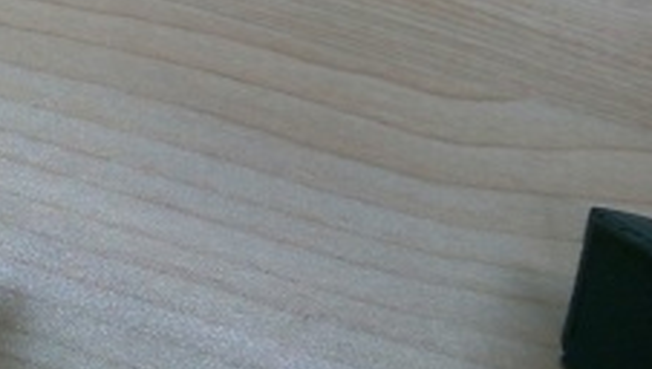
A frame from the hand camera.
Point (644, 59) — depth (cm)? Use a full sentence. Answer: Point (644, 59) sits 13.6cm from the camera.
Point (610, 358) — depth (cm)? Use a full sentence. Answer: Point (610, 358) sits 8.5cm from the camera.
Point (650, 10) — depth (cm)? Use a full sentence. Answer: Point (650, 10) sits 14.2cm from the camera.
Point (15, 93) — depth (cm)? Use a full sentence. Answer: Point (15, 93) sits 11.0cm from the camera.
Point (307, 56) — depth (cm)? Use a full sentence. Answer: Point (307, 56) sits 12.4cm from the camera.
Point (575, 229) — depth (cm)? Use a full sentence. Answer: Point (575, 229) sits 11.6cm from the camera.
